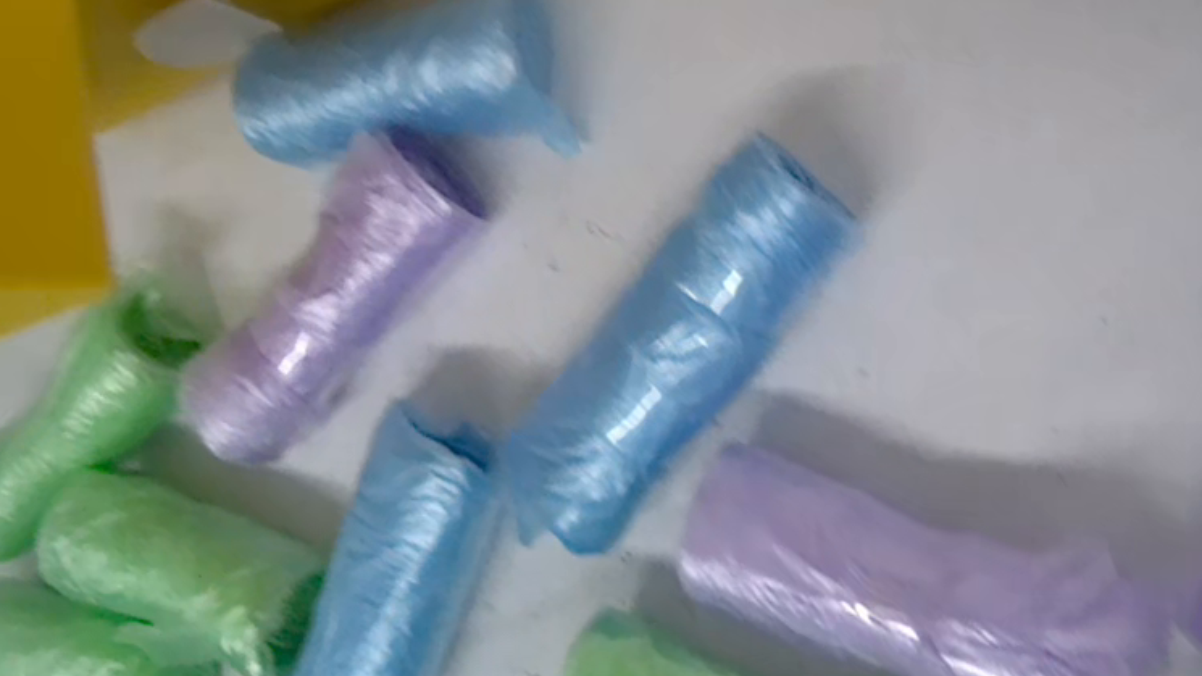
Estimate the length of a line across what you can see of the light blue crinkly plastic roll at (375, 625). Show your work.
True size ≈ 3.9 cm
Opposite edges: (316, 601), (446, 654)
Size in the image = √((446 - 316)² + (654 - 601)²) = 140 px
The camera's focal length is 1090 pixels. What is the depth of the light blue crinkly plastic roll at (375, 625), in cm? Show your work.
Distance from the camera = focal length × true size / size in the image = 1090 × 3.9 / 140 = 30.4 cm
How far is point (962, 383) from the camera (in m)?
0.27
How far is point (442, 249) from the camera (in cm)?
31.7
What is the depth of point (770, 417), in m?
0.29
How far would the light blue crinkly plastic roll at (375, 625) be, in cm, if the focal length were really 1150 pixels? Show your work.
Distance from the camera = focal length × true size / size in the image = 1150 × 3.9 / 140 = 32.0 cm
